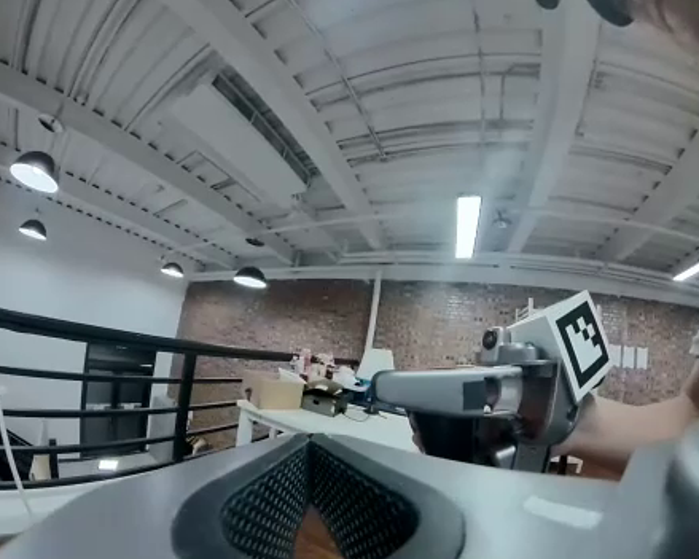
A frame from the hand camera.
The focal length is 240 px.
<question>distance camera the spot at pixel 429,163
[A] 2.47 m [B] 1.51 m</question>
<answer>A</answer>
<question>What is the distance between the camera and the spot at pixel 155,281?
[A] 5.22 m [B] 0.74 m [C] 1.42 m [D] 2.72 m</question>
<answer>A</answer>
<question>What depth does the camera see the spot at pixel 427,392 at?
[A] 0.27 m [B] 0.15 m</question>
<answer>B</answer>
